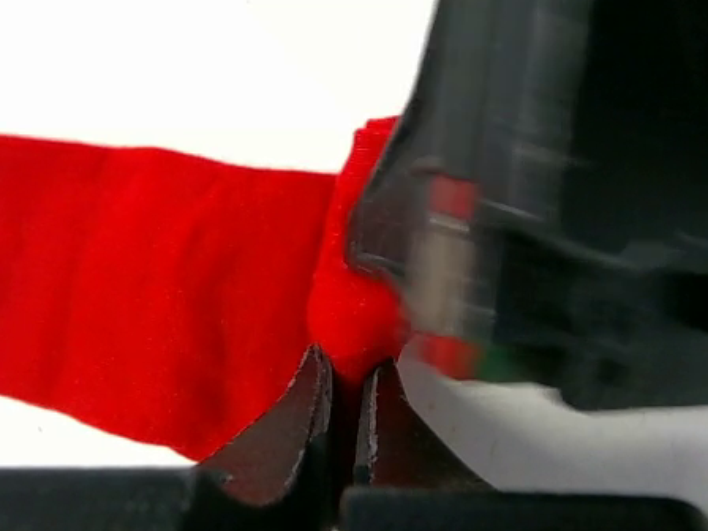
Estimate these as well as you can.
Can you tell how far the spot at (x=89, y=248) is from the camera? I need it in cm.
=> 18.8 centimeters.
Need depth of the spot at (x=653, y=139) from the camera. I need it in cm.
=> 4.9 centimeters.
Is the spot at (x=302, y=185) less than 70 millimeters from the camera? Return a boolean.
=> False
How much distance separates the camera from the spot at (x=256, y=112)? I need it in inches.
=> 7.2 inches.
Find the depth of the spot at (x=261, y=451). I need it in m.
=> 0.085 meters.
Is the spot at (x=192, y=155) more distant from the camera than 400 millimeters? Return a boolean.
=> False
